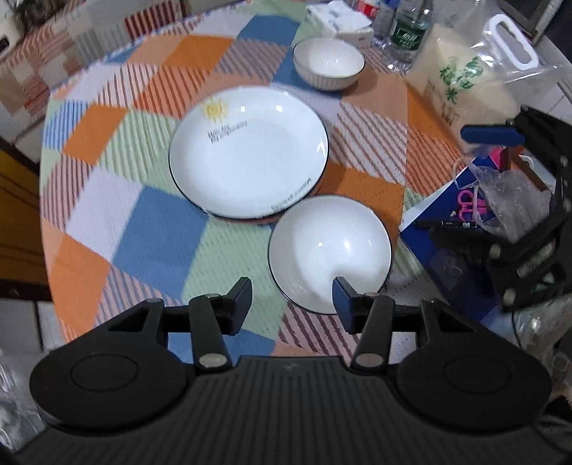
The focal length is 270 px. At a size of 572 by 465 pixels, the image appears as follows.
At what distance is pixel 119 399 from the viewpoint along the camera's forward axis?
1.55 inches

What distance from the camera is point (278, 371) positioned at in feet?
0.186

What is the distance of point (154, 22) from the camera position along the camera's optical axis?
91.9 centimetres

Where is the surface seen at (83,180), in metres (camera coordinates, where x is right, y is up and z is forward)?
(-0.348, 0.071, 0.348)

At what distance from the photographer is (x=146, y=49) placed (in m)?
0.458

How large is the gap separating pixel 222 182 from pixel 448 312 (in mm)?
298

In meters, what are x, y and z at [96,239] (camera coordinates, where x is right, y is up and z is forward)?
(-0.285, -0.025, 0.319)

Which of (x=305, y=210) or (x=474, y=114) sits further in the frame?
(x=474, y=114)

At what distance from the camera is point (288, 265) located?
28.3 centimetres

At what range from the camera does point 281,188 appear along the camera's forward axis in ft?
1.078

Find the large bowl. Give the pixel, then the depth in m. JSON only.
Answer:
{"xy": [331, 250], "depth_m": 0.300}

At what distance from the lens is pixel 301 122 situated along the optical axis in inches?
13.77

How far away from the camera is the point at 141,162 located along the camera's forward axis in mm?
361

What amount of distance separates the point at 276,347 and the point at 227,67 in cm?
47.2

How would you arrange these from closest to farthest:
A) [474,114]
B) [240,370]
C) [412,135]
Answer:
[240,370]
[474,114]
[412,135]

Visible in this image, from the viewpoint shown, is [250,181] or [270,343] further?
[250,181]

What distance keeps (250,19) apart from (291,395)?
690 mm

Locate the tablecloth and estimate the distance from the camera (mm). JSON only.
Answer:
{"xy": [150, 229], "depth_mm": 330}

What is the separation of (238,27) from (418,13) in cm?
38.9

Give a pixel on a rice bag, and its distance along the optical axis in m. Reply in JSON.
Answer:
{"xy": [465, 89], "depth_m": 0.300}
